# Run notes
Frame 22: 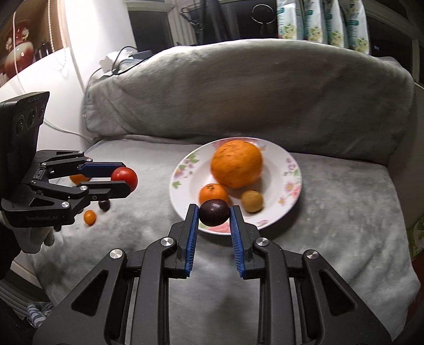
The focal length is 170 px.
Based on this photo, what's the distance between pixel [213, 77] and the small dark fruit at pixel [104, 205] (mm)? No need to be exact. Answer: approx. 284 mm
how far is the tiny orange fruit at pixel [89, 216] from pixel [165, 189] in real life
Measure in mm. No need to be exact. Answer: approx. 151 mm
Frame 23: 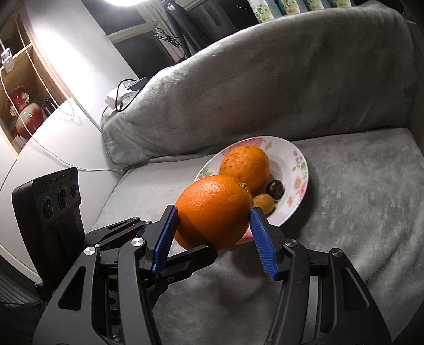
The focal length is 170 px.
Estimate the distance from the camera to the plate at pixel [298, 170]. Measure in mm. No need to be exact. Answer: approx. 190 mm
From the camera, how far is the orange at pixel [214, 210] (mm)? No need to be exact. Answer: approx. 113 mm
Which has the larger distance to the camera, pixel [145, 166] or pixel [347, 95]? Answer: pixel [145, 166]
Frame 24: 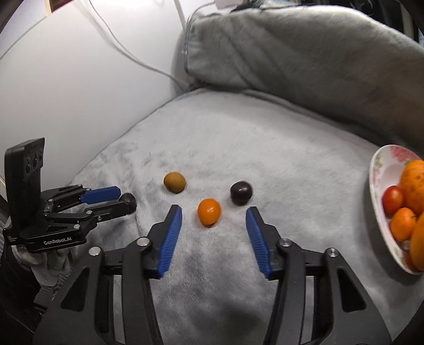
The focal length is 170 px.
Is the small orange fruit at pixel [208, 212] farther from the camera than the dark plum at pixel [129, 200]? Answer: no
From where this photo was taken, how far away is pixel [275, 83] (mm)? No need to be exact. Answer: approx. 267 mm
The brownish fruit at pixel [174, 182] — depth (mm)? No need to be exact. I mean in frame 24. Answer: approx. 199 mm
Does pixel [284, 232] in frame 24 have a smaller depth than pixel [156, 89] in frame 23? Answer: yes
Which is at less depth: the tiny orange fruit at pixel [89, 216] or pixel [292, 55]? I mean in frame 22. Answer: pixel [292, 55]
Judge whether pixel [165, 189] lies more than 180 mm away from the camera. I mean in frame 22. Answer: yes
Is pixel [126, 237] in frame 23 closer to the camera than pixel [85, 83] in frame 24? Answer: yes
